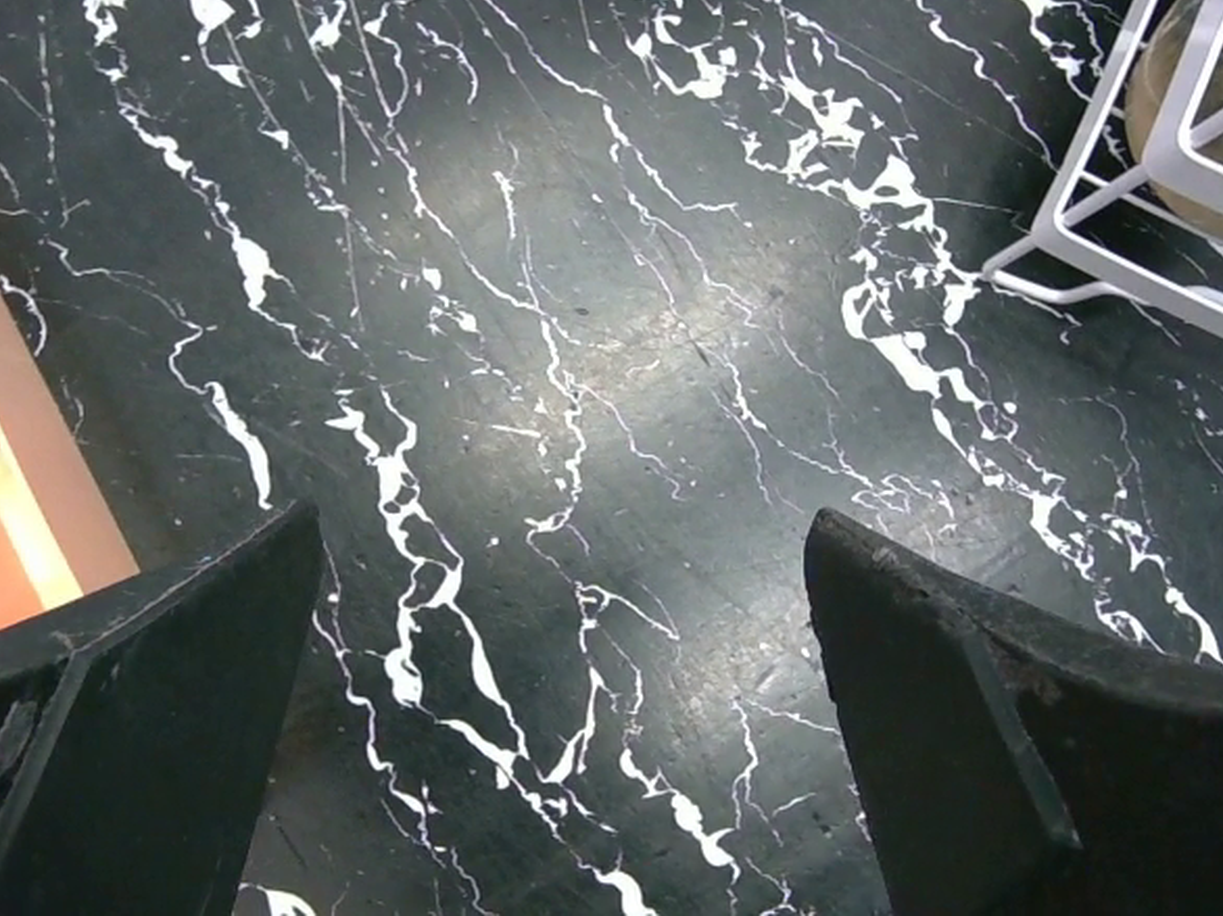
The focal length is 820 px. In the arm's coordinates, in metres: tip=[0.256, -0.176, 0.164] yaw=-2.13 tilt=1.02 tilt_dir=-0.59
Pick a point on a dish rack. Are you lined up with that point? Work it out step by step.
Dish rack: pixel (1176, 163)
Where the gripper would land if it went straight down: (553, 535)
Error right in the picture ≈ 0.161 m
Error up in the picture ≈ 0.094 m
Picture right, in the arm's axes = (cos(yaw), sin(yaw)) = (cos(-2.13), sin(-2.13)) = (-0.531, -0.848)
Picture up, in the arm's axes = (-sin(yaw), cos(yaw)) = (0.848, -0.531)
Move = error right × picture right + error up × picture up = 0.161 × (-0.531, -0.848) + 0.094 × (0.848, -0.531) = (-0.006, -0.186) m
Goal = tip + move = (0.256, -0.176) + (-0.006, -0.186) = (0.250, -0.362) m
Length of the move = √((-0.006)² + (-0.186)²) = 0.186 m
Lined up (within 0.02 m)? 0.186 ≥ 0.02, so no
